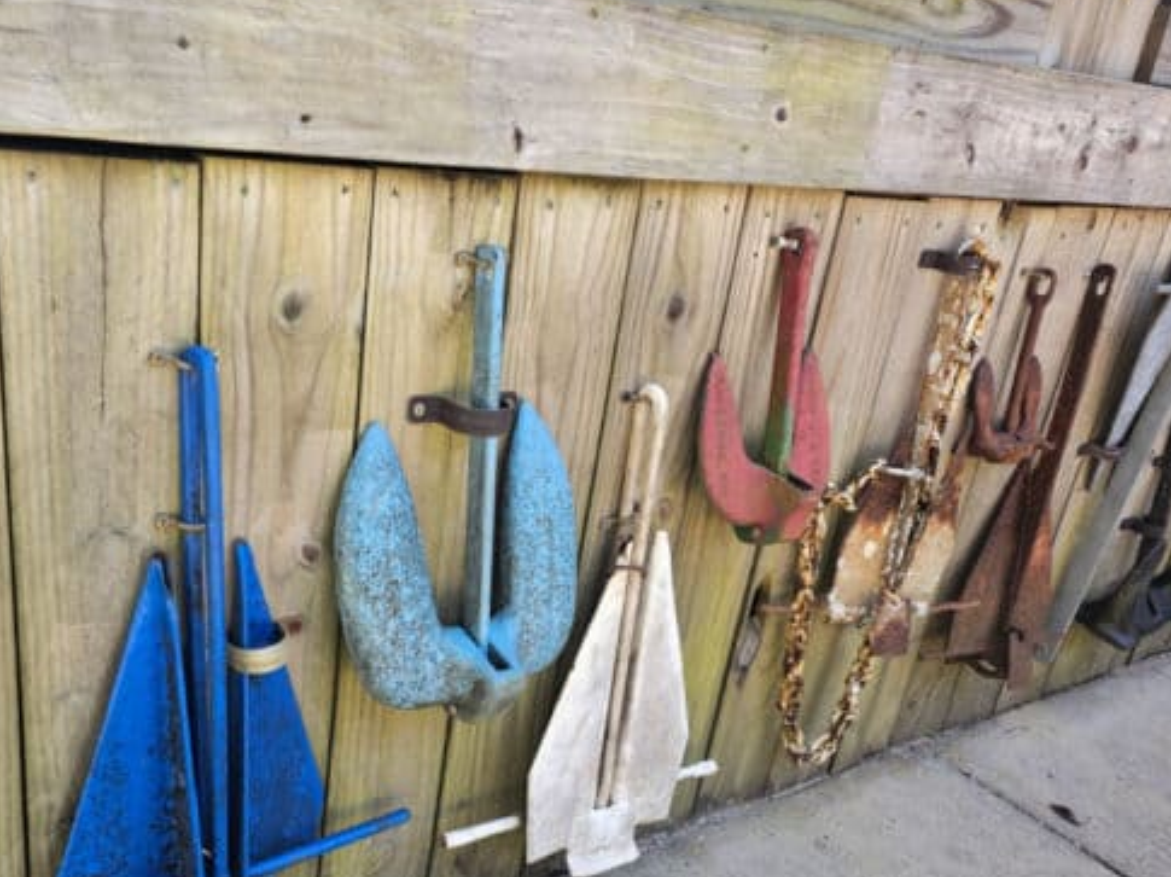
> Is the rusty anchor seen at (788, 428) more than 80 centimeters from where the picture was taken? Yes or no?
yes
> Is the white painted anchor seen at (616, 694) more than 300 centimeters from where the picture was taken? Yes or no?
no
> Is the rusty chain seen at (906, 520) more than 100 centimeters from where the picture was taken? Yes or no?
yes
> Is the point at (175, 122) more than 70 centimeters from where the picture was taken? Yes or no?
yes
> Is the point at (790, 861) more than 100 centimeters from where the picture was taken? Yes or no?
yes
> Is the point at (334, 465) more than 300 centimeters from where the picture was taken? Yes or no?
no
